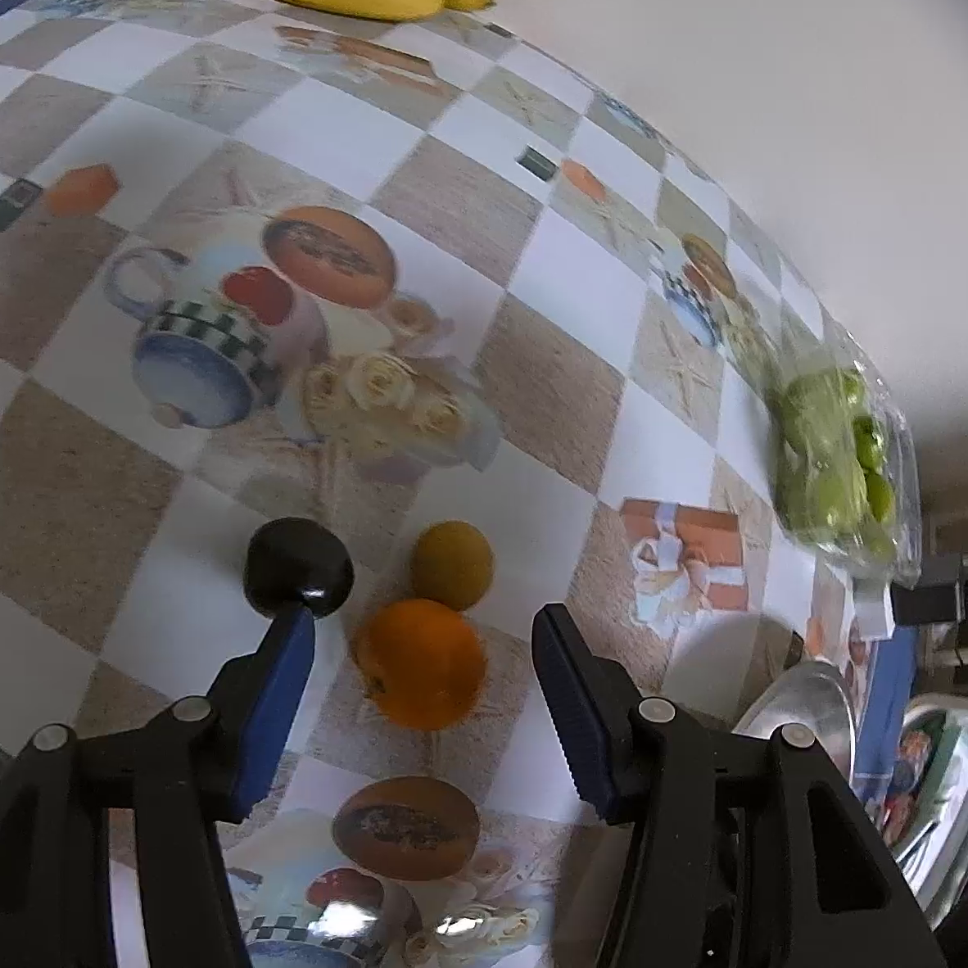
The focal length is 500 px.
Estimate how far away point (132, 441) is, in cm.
13.1
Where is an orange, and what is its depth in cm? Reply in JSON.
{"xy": [420, 659], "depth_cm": 12.2}
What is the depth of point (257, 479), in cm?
14.3
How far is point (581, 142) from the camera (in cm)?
23.8
